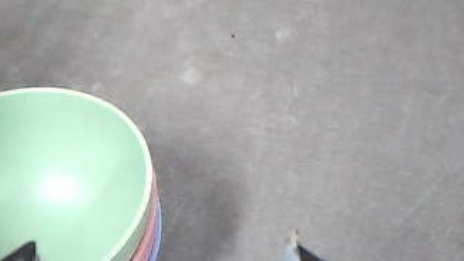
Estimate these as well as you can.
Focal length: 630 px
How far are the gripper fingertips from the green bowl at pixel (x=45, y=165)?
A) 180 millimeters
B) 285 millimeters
B)
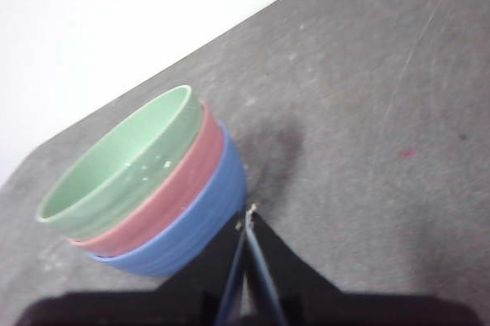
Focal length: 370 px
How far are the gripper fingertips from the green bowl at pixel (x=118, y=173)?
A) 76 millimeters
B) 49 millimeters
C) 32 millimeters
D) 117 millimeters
D)
